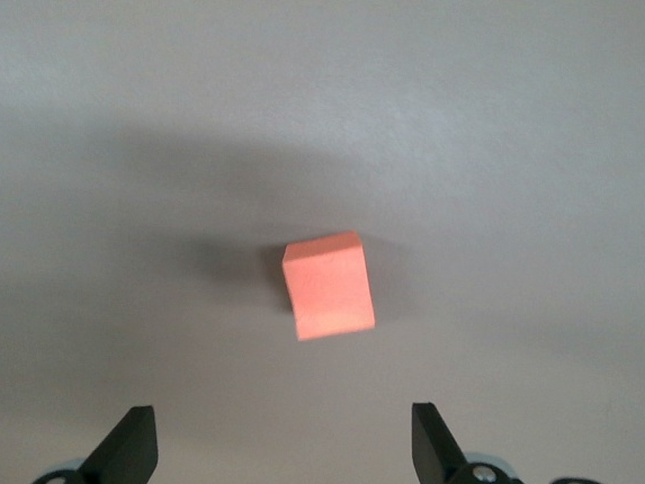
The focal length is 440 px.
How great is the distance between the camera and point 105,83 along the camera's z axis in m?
0.343

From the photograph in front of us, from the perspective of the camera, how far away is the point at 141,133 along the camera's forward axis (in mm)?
351

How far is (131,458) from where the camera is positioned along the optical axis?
12.6 centimetres

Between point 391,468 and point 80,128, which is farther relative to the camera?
point 391,468

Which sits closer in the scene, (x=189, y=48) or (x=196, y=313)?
(x=189, y=48)

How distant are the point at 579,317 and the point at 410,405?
0.554 ft

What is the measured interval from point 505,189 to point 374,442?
260 millimetres

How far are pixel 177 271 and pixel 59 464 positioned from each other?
239mm

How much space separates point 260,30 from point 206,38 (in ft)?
0.139

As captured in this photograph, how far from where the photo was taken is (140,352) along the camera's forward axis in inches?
15.40

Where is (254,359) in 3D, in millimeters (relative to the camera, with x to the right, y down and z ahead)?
(-61, 107, 392)

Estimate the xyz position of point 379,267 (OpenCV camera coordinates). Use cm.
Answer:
(4.9, 2.2, 37.5)

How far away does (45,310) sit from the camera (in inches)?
15.05

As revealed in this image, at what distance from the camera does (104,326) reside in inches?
15.19

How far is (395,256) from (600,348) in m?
0.206

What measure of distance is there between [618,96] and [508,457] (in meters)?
0.333

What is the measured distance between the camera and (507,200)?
1.190 feet

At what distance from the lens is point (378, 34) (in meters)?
0.336

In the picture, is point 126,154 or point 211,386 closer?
point 126,154

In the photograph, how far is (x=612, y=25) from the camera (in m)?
0.335

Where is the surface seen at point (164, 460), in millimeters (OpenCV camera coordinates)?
(-154, 214, 414)
